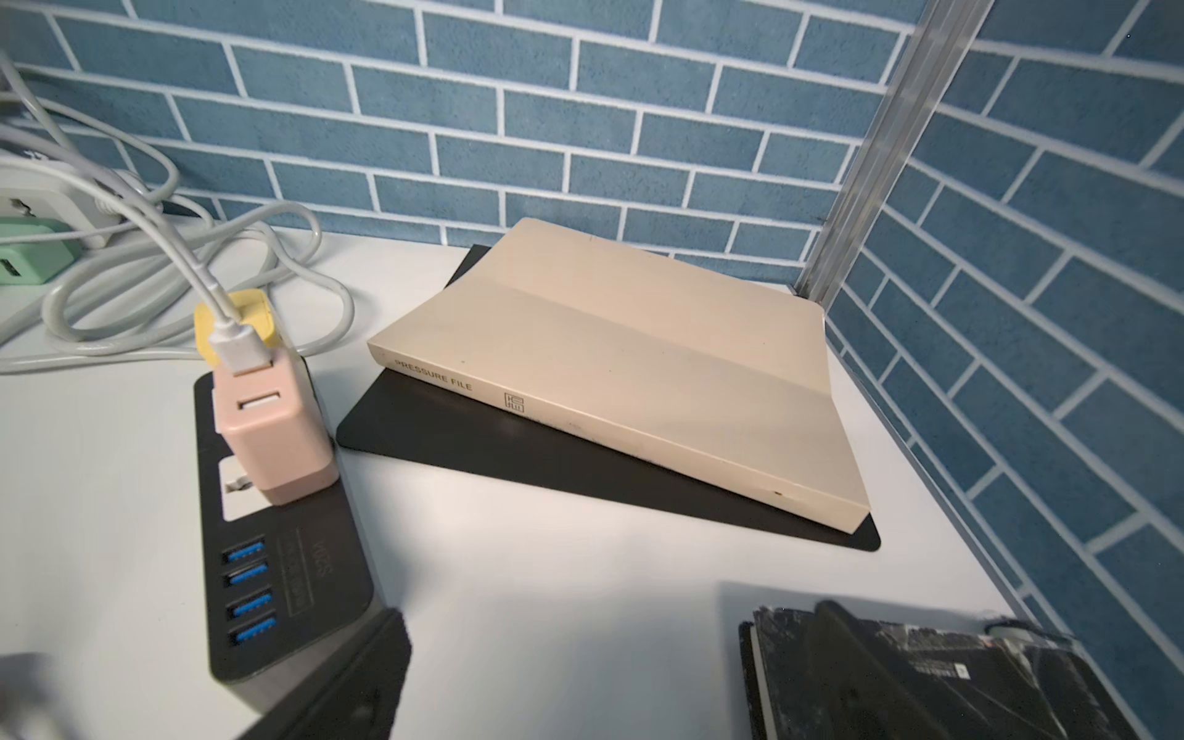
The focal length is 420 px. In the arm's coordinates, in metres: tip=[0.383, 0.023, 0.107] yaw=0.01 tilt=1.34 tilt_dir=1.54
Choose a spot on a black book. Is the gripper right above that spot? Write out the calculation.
Black book: pixel (960, 679)
Going straight down, the gripper lands at: (561, 732)
Gap right in the picture ≈ 0.153 m
Gap up in the picture ≈ 0.014 m
Picture right, in the arm's axes = (cos(yaw), sin(yaw)) = (cos(0.01), sin(0.01)) = (1.000, 0.010)
Picture up, in the arm's axes = (-sin(yaw), cos(yaw)) = (-0.010, 1.000)
Move = gap right · picture right + gap up · picture up = 0.153 · (1.000, 0.010) + 0.014 · (-0.010, 1.000) = (0.153, 0.016) m
New position = tip + move = (0.383, 0.023) + (0.153, 0.016) = (0.536, 0.039) m
Distance to move = √(0.153² + 0.016²) = 0.154 m
Lined up (within 0.02 m)? 0.154 ≥ 0.02, so no
